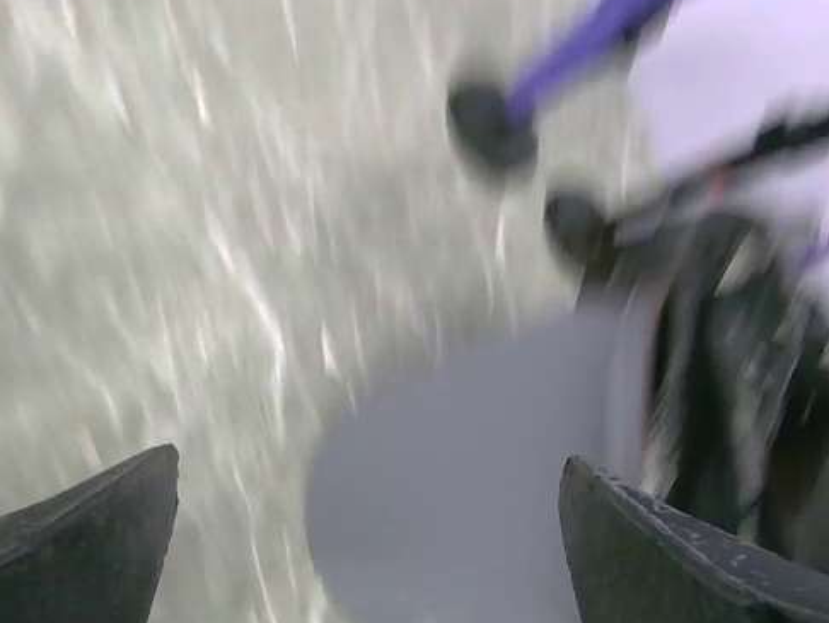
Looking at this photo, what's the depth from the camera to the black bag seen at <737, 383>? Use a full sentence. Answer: In this image, the depth of the black bag seen at <737, 383> is roughly 10.0 in.
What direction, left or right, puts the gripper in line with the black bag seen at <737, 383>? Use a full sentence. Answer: In this image, the black bag seen at <737, 383> sits on the gripper's right.
